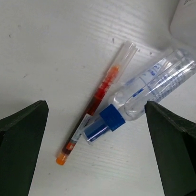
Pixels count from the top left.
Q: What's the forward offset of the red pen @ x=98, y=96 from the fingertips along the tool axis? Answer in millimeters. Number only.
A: 27
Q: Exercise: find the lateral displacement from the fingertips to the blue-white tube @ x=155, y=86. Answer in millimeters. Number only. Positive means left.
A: -58
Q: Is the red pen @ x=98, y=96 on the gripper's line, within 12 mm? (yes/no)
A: no
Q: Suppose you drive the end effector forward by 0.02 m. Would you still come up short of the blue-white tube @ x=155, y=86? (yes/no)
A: yes
